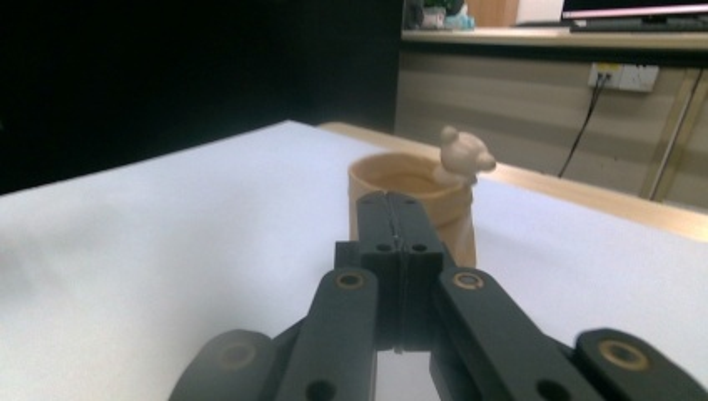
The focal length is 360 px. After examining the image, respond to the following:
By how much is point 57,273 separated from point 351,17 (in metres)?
1.036

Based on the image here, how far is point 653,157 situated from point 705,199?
18.5 cm

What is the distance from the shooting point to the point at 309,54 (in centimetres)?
100.7

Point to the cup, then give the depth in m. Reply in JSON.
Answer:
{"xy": [451, 221], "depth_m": 0.202}

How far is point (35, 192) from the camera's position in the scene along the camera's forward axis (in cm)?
40.0

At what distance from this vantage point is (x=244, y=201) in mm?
362

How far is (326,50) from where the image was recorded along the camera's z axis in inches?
41.24

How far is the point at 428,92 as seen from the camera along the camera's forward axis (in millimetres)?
1650

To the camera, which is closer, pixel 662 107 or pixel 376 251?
pixel 376 251

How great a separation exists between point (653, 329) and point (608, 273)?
50 mm

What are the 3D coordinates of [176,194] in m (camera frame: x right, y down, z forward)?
(-0.186, -0.007, 0.381)

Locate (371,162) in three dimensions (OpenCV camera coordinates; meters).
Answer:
(0.013, -0.026, 0.248)

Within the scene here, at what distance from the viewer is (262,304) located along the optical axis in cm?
23.2

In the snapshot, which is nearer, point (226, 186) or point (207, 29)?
point (226, 186)

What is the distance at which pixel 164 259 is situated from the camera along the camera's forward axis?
27.8 centimetres

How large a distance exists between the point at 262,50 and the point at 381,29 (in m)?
0.471

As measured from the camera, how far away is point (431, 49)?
5.114 feet

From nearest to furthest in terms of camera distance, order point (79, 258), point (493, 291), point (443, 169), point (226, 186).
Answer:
point (493, 291) → point (443, 169) → point (79, 258) → point (226, 186)
